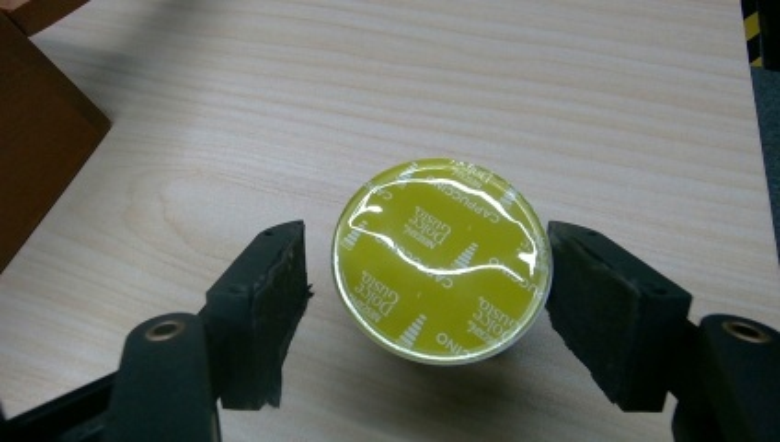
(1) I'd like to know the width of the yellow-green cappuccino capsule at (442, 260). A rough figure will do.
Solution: Close to 5 cm.
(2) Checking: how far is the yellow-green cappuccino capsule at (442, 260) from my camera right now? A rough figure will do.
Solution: Depth: 9 cm.
